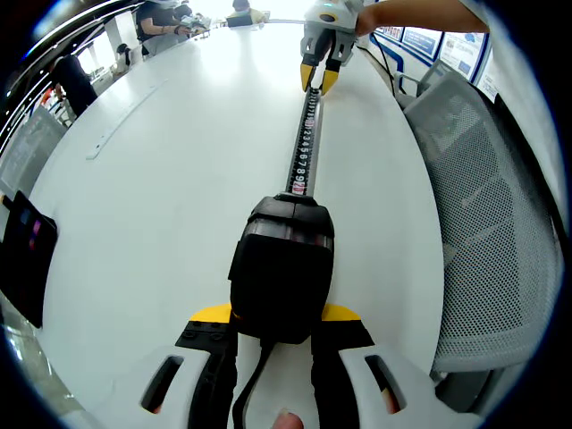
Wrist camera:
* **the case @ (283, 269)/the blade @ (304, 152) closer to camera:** the case
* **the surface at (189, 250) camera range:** 165 millimeters
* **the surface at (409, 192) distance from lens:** 198 millimeters
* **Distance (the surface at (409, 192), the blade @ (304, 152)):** 143 millimeters
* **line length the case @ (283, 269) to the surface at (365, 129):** 263 millimeters
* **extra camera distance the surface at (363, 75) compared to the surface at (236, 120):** 105 millimeters
